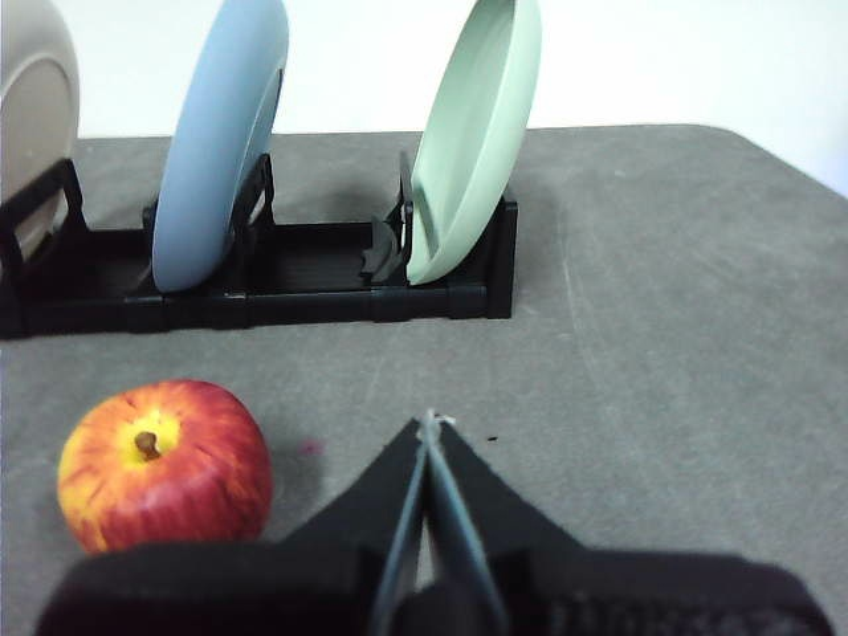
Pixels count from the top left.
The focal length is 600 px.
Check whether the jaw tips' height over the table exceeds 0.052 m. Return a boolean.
True.
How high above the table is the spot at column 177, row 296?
0.024 m.
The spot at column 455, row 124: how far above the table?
0.085 m.
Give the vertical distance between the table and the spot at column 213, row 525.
0.044 m.
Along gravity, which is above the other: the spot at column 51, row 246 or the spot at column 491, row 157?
The spot at column 491, row 157.
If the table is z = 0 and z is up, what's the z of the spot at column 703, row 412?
0.000 m.
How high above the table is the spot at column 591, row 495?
0.000 m.
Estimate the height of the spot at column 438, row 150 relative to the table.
0.063 m.
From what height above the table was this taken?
0.216 m.
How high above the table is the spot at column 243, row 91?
0.144 m.
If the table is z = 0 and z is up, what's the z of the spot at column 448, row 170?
0.056 m.
